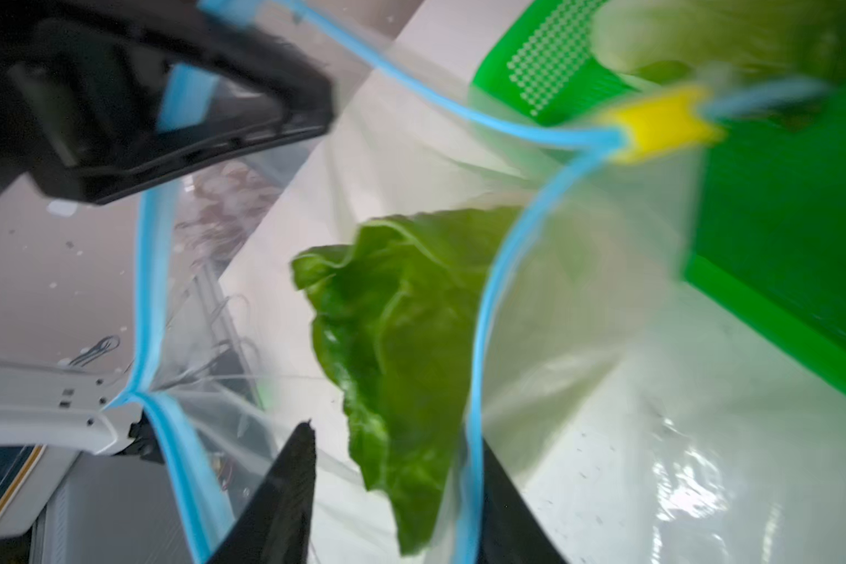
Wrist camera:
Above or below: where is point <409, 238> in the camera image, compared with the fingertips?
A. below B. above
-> B
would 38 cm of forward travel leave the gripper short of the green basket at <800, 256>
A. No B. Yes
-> A
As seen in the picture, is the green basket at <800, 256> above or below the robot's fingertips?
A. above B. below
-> A
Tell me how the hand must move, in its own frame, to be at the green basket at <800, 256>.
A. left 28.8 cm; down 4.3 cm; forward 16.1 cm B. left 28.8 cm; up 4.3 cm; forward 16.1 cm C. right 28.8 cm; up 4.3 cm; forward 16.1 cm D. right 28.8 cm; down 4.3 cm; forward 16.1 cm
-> D
